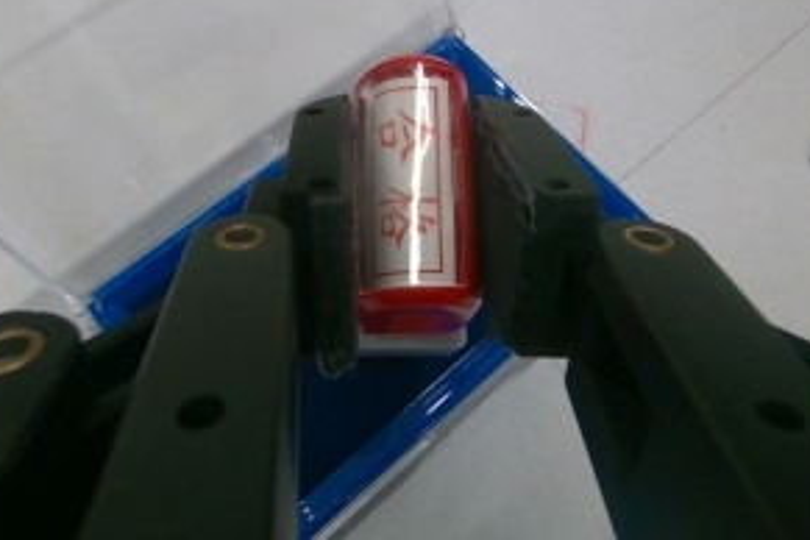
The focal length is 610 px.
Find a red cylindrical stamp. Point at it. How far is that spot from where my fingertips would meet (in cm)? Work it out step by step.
Where the fingertips would meet: pixel (397, 180), depth ≈ 10.8 cm
Red cylindrical stamp: pixel (413, 115), depth ≈ 10.5 cm
Forward = object depth − fingertip depth = 10.5 − 10.8 = -0.3 cm
Right of the fingertips ≈ 0.3 cm
Down from the fingertips ≈ -1.1 cm
Distance = √(forward² + right² + down²) = √((-0.3)² + 0.3² + (-1.1)²) = 1.2 cm
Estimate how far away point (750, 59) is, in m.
0.202
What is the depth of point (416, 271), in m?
0.098
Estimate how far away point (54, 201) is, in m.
0.186
